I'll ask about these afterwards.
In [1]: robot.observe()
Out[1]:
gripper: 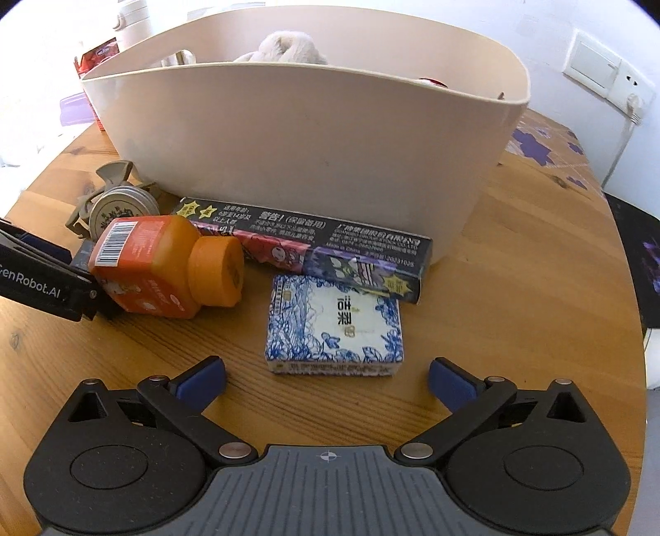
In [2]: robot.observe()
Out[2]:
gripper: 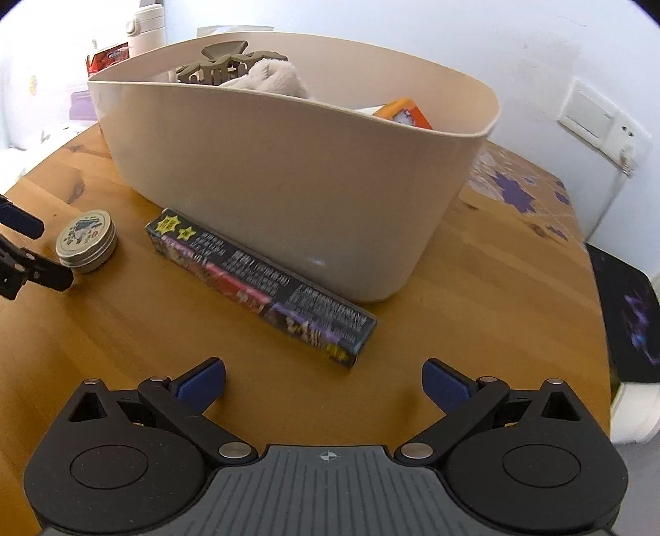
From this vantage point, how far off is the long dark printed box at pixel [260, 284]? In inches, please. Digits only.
6.1

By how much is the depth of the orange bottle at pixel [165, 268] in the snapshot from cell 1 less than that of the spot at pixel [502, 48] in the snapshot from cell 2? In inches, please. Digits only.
6.1

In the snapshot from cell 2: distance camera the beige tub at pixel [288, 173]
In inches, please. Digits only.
5.0

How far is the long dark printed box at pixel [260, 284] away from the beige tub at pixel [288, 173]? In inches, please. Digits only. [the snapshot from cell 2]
2.3

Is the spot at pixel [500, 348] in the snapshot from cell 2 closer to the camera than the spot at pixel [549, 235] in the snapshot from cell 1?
yes

